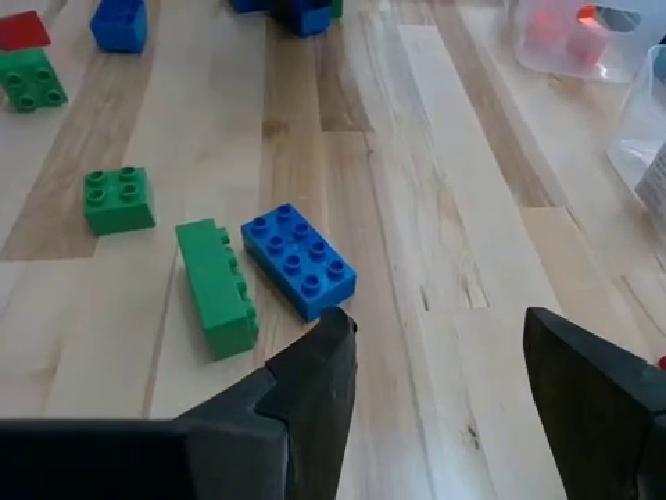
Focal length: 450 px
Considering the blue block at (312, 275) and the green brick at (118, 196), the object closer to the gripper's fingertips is the blue block.
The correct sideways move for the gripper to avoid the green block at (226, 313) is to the right.
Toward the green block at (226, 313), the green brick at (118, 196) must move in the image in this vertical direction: down.
